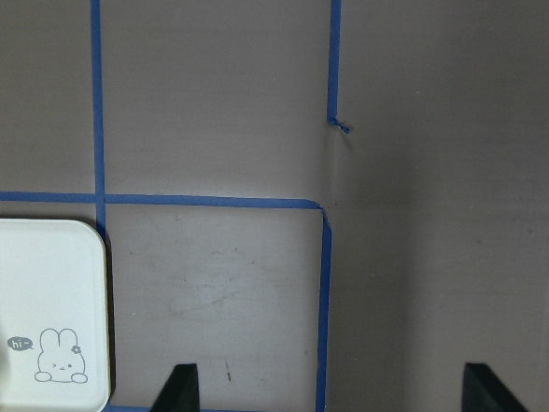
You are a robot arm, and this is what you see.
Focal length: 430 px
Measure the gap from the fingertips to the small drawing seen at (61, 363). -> 43.7 cm
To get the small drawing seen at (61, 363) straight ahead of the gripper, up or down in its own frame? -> down
